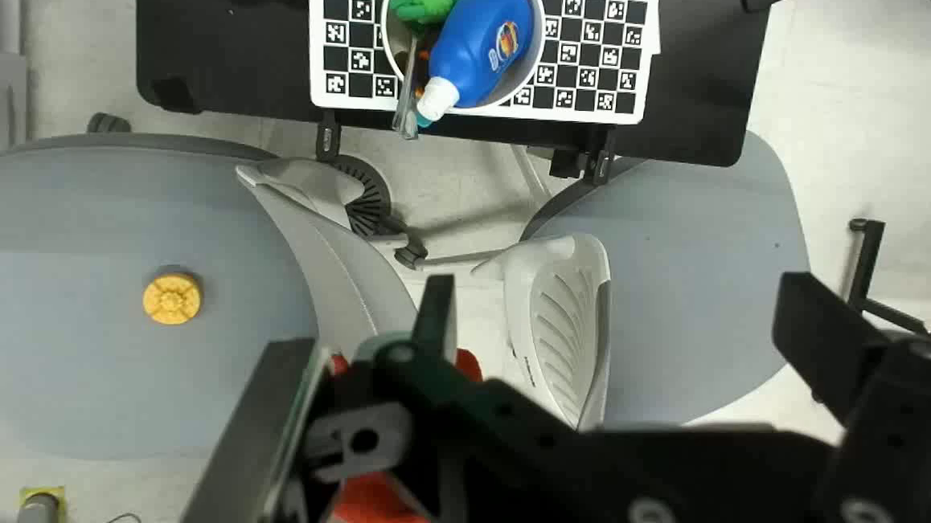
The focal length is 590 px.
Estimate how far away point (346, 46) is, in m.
0.476
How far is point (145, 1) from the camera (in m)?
0.501
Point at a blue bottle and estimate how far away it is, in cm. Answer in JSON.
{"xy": [487, 27], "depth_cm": 42.6}
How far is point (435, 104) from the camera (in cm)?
42.0
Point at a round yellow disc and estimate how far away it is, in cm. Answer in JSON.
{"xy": [173, 291], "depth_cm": 82.4}
